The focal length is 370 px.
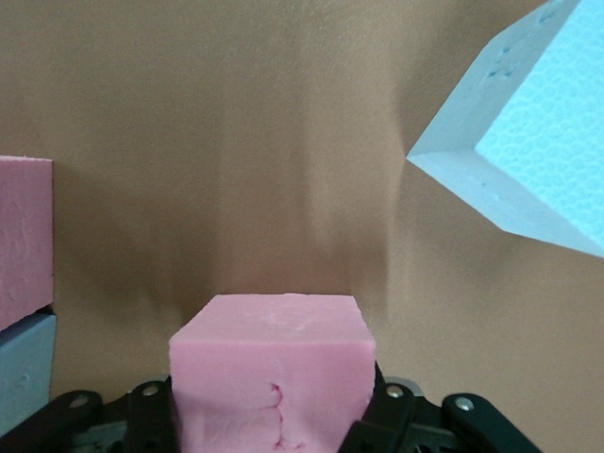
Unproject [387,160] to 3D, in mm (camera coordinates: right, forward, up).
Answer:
(36, 160, 30)

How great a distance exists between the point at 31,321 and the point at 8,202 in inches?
2.18

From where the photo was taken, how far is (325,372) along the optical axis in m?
0.11

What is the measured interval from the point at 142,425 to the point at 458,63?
173 millimetres

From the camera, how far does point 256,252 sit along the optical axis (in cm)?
16.3

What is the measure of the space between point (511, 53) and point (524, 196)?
50mm

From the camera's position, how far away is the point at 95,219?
156 mm

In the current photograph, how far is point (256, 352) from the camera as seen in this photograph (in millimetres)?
107

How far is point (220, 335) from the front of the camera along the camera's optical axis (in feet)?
0.37

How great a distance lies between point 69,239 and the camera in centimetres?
15.7

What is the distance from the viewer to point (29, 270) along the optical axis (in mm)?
144

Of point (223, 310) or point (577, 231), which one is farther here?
point (223, 310)

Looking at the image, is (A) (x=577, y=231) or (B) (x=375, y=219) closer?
(A) (x=577, y=231)

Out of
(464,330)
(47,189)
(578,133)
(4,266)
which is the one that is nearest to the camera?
(578,133)

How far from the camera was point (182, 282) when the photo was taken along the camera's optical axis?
163 millimetres

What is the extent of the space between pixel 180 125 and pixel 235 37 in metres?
0.04

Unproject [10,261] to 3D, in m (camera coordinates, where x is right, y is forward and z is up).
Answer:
(-0.108, 0.133, -0.012)
